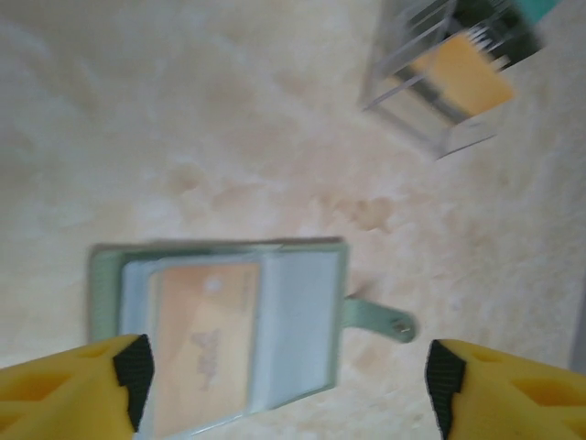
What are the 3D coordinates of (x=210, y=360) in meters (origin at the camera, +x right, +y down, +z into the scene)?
(-0.042, 0.075, 0.195)

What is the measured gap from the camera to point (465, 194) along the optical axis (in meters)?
0.346

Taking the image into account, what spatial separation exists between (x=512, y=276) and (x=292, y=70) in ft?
1.250

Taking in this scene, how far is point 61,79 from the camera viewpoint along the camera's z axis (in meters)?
0.146

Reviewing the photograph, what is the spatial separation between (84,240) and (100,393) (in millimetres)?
105

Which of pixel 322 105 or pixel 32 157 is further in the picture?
pixel 322 105

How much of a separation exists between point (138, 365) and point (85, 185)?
0.100 m

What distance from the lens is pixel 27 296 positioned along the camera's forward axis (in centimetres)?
14.7

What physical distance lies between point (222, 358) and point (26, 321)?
0.311 ft

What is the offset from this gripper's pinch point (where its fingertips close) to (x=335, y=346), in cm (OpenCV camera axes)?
(3.3, 5.2, 15.9)

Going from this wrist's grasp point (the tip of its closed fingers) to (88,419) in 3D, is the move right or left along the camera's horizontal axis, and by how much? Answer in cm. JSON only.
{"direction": "left", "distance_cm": 3.8}

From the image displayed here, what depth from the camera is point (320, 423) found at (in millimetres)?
260

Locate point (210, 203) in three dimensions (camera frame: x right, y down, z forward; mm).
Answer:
(-41, -10, 191)

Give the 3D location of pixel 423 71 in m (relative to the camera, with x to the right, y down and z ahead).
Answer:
(0.085, -0.094, 0.223)

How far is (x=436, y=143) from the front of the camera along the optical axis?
0.307 m

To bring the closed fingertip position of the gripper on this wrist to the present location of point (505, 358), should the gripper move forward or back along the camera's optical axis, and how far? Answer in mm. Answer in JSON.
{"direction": "back", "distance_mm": 17}

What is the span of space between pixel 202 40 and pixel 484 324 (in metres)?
0.403

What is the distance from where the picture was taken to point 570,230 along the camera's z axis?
54.5 centimetres

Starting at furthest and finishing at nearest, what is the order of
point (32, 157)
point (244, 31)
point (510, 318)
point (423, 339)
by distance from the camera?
point (510, 318) > point (423, 339) > point (244, 31) > point (32, 157)

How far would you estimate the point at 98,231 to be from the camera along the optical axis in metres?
0.160

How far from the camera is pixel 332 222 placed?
246 mm

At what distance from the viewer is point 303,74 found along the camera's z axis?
0.714 feet

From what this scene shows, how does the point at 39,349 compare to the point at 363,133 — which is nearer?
the point at 39,349

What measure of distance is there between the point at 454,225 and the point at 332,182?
165mm

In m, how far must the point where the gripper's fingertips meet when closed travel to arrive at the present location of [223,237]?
0.113

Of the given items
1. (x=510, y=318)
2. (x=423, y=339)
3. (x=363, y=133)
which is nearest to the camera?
(x=363, y=133)

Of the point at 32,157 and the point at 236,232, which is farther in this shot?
the point at 236,232
